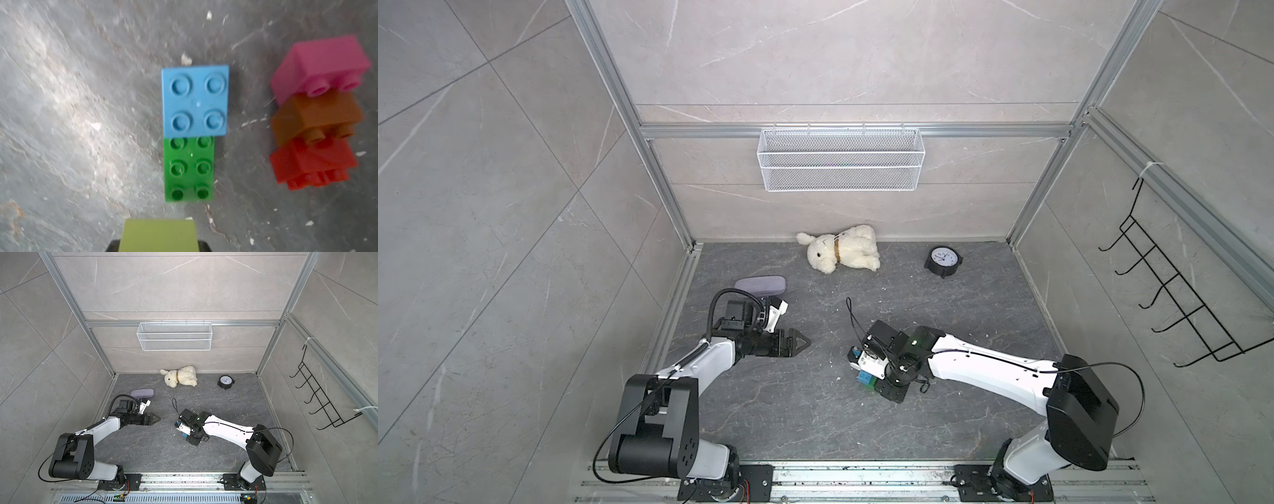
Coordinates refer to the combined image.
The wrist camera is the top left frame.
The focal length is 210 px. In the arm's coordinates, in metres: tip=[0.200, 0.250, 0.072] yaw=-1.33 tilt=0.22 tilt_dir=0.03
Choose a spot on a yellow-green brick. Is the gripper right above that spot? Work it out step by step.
Yellow-green brick: at (159, 239)
Going straight down, the gripper lands at: (163, 250)
Error right in the image ≈ -0.002 m
Error up in the image ≈ 0.012 m
Image right, in the arm's axes = (cos(yaw), sin(yaw)) = (cos(-1.33), sin(-1.33)) = (0.238, -0.971)
Image up, in the arm's axes = (-sin(yaw), cos(yaw)) = (0.971, 0.238)
Move = error right × image right + error up × image up = -0.002 × (0.238, -0.971) + 0.012 × (0.971, 0.238) = (0.011, 0.005) m
Target = tip + move = (0.200, 0.250) + (0.011, 0.005) = (0.211, 0.255) m
Length of the move = √(0.011² + 0.005²) = 0.012 m
Lined up (within 0.02 m)? 0.012 < 0.02, so yes
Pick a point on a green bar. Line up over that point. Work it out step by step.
Green bar: at (189, 170)
Going straight down, the gripper lands at: (163, 250)
Error right in the image ≈ 0.018 m
Error up in the image ≈ 0.018 m
Image right, in the arm's axes = (cos(yaw), sin(yaw)) = (cos(-1.33), sin(-1.33)) = (0.238, -0.971)
Image up, in the arm's axes = (-sin(yaw), cos(yaw)) = (0.971, 0.238)
Move = error right × image right + error up × image up = 0.018 × (0.238, -0.971) + 0.018 × (0.971, 0.238) = (0.022, -0.013) m
Target = tip + move = (0.200, 0.250) + (0.022, -0.013) = (0.222, 0.237) m
Length of the move = √(0.022² + (-0.013)²) = 0.026 m
Already lined up (within 0.02 m)? 0.026 ≥ 0.02, so no
